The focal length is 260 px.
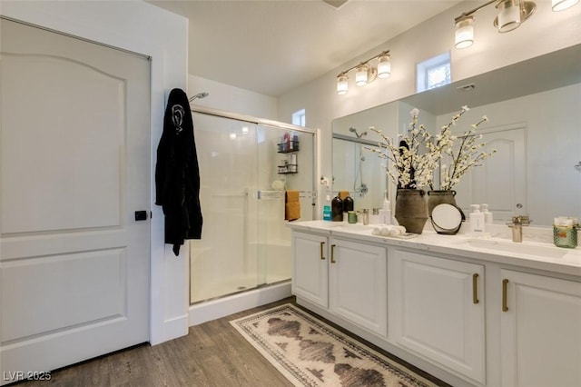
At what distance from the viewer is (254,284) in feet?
8.91

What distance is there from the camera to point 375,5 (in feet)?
6.29

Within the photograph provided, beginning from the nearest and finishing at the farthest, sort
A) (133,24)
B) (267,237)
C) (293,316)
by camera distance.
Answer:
(133,24) → (293,316) → (267,237)

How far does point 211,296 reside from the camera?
2.40 meters

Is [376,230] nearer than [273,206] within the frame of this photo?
Yes

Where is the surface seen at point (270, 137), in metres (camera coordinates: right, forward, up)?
(-0.22, 2.93, 0.64)

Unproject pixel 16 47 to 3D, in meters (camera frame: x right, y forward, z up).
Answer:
(-1.60, 1.50, 0.85)

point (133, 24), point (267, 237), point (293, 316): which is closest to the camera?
point (133, 24)

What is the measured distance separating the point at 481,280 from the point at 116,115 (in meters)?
2.46

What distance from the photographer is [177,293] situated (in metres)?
2.01

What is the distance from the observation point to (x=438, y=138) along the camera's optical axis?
6.40 feet

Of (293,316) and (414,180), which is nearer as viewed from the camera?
(414,180)

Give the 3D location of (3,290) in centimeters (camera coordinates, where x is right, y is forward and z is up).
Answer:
(-165, 147, -55)

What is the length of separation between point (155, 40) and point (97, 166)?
1036 millimetres

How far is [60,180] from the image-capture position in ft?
5.34

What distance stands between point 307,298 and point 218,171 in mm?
1504

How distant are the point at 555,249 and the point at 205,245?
8.36 ft

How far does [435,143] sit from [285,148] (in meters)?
1.61

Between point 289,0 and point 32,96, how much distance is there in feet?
5.88

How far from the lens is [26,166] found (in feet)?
5.04

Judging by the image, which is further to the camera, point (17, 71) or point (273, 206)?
point (273, 206)

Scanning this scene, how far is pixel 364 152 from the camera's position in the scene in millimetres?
2543

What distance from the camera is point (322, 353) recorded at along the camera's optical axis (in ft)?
5.83
